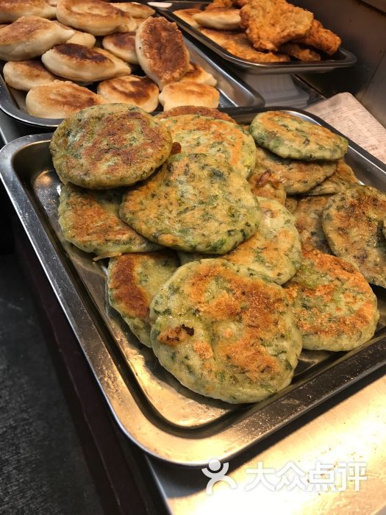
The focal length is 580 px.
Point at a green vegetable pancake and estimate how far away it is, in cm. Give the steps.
Position in the image: (225, 331)
Edges: (162, 287), (291, 378)
Span in the image = sqrt((291 - 162)**2 + (378 - 287)**2) = 158 px
Actual span ~ 9.5 cm
Depth = focal length * actual span / span in the image = 580 * 9.5 / 158 = 34.9 cm
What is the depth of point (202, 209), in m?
0.396
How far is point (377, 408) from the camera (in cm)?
37.9
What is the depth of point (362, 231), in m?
0.437
